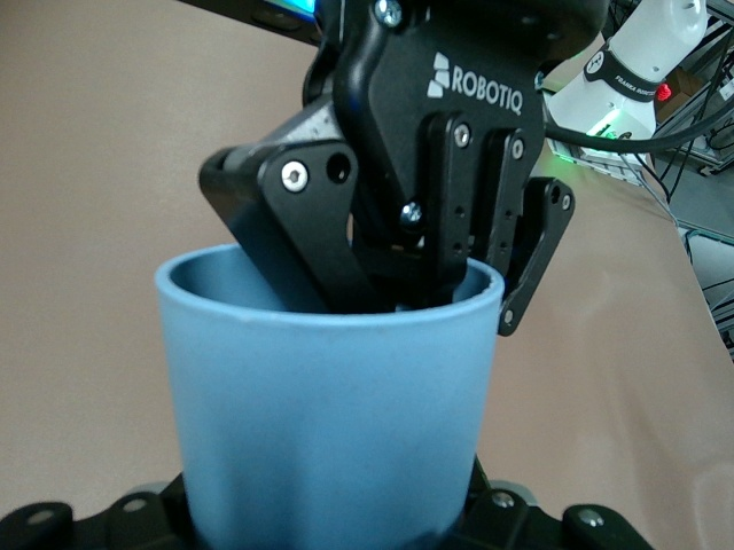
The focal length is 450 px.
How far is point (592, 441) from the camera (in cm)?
52.1
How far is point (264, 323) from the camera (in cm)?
7.5
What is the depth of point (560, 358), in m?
0.57
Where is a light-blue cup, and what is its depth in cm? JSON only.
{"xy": [327, 426], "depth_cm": 8.0}
